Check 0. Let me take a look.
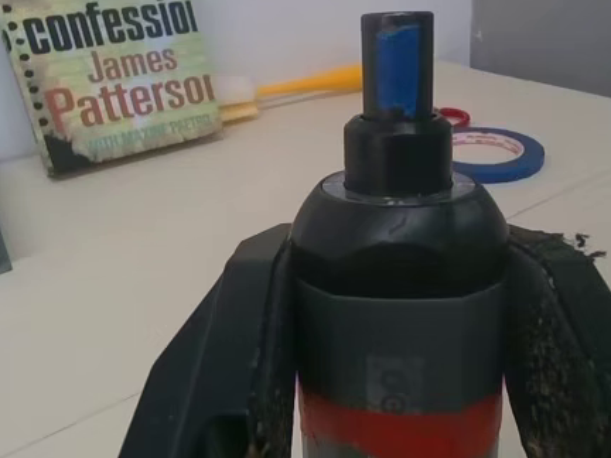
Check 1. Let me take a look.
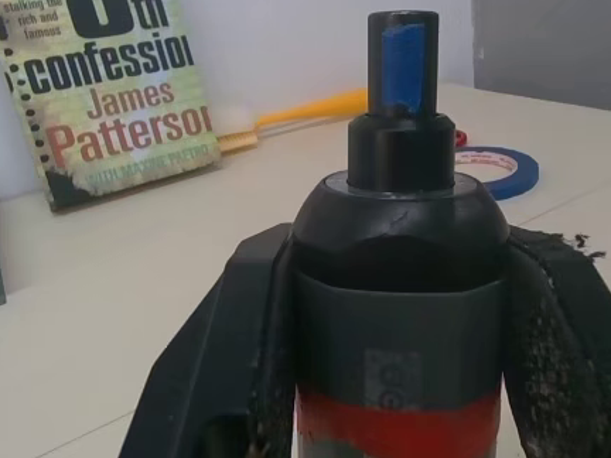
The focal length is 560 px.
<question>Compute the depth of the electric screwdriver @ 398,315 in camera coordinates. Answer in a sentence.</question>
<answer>The electric screwdriver @ 398,315 has a depth from the camera of 76 mm.</answer>
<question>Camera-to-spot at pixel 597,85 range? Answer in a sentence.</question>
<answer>The spot at pixel 597,85 appears at a camera distance of 625 mm.</answer>
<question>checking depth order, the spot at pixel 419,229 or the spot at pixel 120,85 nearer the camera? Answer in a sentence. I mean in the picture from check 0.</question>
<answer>Looking at the spot at pixel 419,229 and the spot at pixel 120,85, what sits nearer the lens is the spot at pixel 419,229.</answer>
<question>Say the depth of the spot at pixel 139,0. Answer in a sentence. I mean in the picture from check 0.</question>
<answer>The spot at pixel 139,0 lies at roughly 504 mm from the camera.</answer>
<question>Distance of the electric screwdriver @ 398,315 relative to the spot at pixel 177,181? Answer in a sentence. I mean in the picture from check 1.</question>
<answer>The distance from the spot at pixel 177,181 to the electric screwdriver @ 398,315 is 483 mm.</answer>
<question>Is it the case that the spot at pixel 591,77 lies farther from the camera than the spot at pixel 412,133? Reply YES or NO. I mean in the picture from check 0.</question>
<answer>YES.</answer>
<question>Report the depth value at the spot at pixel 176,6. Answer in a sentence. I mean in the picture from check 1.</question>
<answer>Measured from the camera, the spot at pixel 176,6 is 536 mm away.</answer>
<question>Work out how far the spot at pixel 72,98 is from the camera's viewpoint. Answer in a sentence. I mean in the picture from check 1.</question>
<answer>The image puts the spot at pixel 72,98 at a depth of 508 mm.</answer>
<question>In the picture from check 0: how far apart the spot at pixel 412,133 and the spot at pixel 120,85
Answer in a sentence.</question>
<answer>In the real scene, the spot at pixel 412,133 and the spot at pixel 120,85 are separated by 478 mm, point to point.</answer>
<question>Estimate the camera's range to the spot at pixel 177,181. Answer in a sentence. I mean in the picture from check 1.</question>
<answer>The estimated depth of the spot at pixel 177,181 from the camera is 537 mm.</answer>
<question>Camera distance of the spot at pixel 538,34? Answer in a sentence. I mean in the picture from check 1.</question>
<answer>Measured from the camera, the spot at pixel 538,34 is 670 mm away.</answer>
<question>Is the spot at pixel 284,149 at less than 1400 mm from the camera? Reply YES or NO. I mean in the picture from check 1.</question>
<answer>YES.</answer>
